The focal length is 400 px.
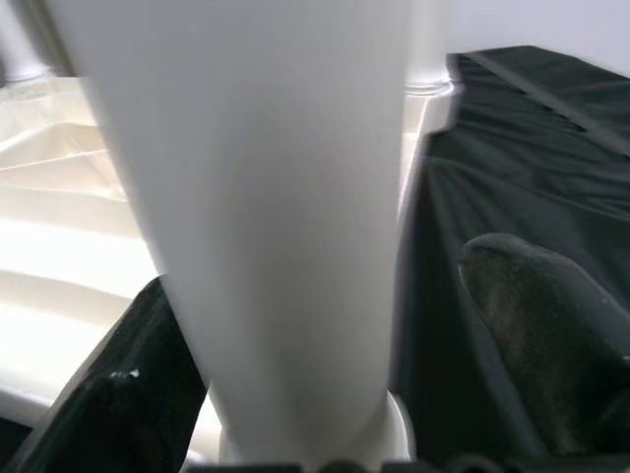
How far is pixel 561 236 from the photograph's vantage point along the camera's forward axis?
229 millimetres

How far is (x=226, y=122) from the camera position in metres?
0.06

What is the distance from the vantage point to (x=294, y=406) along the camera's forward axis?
67 millimetres

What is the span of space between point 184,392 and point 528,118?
385 millimetres

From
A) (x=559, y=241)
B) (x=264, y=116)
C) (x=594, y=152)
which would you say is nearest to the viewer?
(x=264, y=116)

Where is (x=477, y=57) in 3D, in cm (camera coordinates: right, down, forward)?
(20.0, -21.7, 49.1)

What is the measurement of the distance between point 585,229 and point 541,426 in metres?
0.20

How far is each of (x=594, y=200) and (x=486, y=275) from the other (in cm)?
22.8

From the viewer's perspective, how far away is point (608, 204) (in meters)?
0.26

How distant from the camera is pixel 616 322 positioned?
0.06m

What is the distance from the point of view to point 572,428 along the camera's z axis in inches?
2.46

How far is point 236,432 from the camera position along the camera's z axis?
7.4cm

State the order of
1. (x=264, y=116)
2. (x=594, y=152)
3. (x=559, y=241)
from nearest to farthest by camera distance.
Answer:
(x=264, y=116) < (x=559, y=241) < (x=594, y=152)

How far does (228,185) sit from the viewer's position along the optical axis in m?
0.06

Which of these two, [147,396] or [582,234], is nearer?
[147,396]

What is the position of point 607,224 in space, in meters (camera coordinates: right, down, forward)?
(0.174, -0.006, 0.238)

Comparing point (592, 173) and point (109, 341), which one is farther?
point (592, 173)

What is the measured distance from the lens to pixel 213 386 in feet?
0.23

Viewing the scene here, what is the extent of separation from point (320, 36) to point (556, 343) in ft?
0.20

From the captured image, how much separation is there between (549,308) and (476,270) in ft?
0.07

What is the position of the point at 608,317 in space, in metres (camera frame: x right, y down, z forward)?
(0.045, 0.013, 0.061)

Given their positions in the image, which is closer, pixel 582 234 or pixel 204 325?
pixel 204 325
